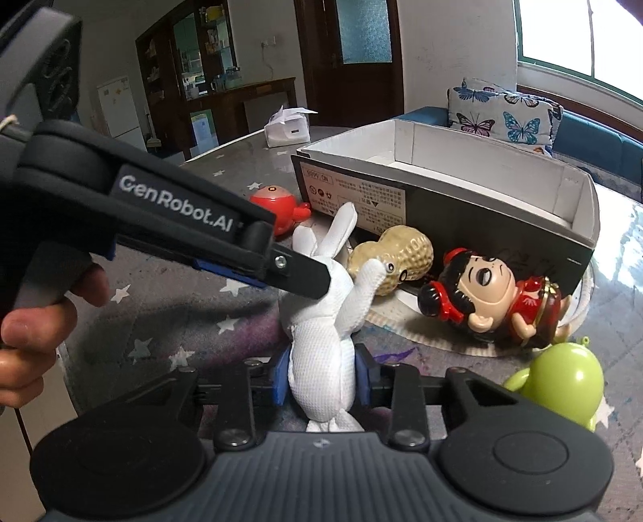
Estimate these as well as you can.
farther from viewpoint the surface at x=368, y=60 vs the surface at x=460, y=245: the surface at x=368, y=60
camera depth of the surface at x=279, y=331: 0.199 m
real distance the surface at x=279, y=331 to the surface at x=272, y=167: 0.348 m
